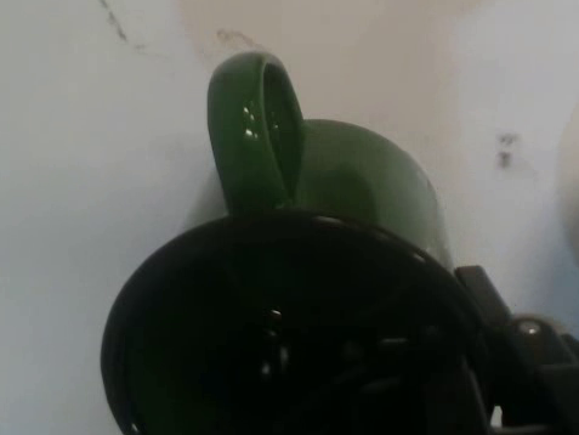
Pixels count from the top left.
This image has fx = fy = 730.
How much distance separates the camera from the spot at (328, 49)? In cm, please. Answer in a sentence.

The spot at (328, 49) lies at roughly 30.1 cm from the camera.

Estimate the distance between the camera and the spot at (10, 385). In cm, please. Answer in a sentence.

Relative to the camera, the spot at (10, 385) sits at a depth of 35.3 cm.

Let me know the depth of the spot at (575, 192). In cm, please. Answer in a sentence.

The camera is separated from the spot at (575, 192) by 28.8 cm.

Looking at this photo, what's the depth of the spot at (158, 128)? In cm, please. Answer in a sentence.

Looking through the camera, the spot at (158, 128) is about 32.1 cm away.

